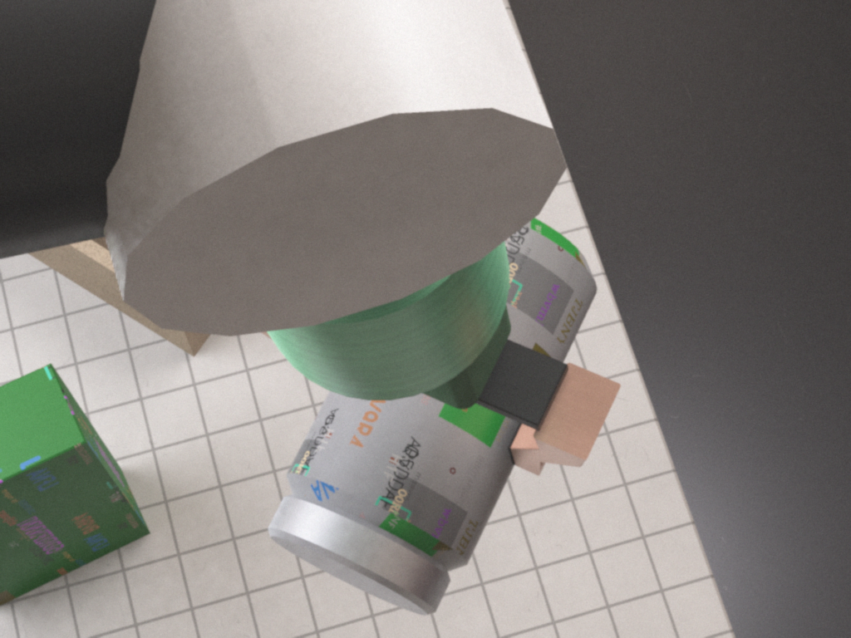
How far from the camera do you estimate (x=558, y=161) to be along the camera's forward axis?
279 millimetres

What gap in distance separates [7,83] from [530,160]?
0.287ft

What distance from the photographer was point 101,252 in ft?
2.74

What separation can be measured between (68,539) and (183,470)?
0.296 ft

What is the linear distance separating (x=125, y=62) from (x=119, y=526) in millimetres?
597

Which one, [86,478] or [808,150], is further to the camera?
[808,150]

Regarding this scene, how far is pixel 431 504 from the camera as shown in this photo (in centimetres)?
48.8

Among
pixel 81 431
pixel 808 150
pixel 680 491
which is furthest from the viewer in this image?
pixel 808 150

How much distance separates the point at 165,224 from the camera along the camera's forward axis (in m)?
0.25

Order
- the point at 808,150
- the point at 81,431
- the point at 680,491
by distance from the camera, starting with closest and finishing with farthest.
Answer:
the point at 81,431
the point at 680,491
the point at 808,150

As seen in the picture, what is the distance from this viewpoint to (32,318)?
2.961 ft

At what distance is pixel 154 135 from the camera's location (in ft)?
0.82

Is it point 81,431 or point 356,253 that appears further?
point 81,431

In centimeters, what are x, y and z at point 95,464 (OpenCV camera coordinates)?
(-14.9, 6.6, 72.3)

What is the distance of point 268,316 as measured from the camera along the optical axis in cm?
30.2

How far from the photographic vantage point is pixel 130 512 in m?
0.81

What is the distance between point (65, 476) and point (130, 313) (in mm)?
193

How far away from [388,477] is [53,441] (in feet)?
0.83

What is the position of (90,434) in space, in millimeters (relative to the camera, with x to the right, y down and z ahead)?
(-156, 54, 743)

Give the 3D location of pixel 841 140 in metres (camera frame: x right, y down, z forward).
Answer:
(0.463, -0.198, 1.777)

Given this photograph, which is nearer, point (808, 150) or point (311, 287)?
point (311, 287)

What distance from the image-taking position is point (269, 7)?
248 millimetres

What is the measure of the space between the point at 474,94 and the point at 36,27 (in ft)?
0.23
